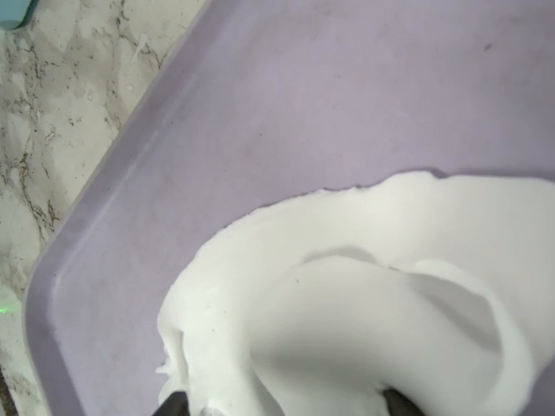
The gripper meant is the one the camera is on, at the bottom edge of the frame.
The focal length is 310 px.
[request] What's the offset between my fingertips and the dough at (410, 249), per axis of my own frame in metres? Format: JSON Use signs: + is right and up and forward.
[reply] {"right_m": 0.041, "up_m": 0.041, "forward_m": 0.023}
